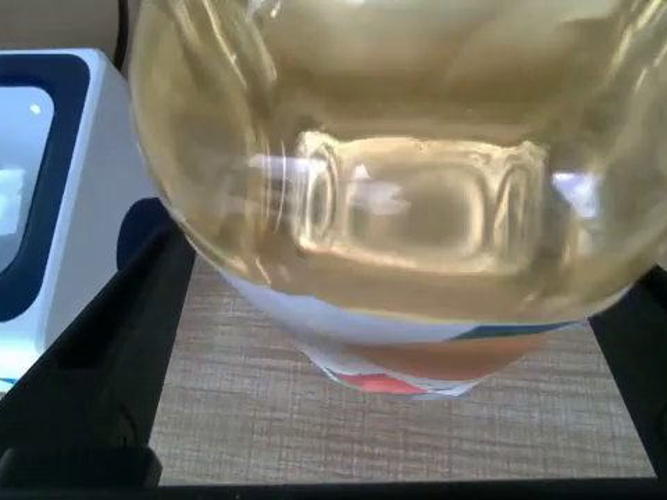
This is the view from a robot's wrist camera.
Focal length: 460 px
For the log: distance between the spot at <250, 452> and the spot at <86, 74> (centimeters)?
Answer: 12.9 centimeters.
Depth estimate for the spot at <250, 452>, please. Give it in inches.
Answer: 5.9 inches.
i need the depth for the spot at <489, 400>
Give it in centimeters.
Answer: 14.9 centimeters.
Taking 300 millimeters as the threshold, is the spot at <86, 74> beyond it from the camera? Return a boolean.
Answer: False
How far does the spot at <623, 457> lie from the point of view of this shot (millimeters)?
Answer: 137 millimeters.
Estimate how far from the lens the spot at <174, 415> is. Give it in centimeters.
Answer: 15.8 centimeters.
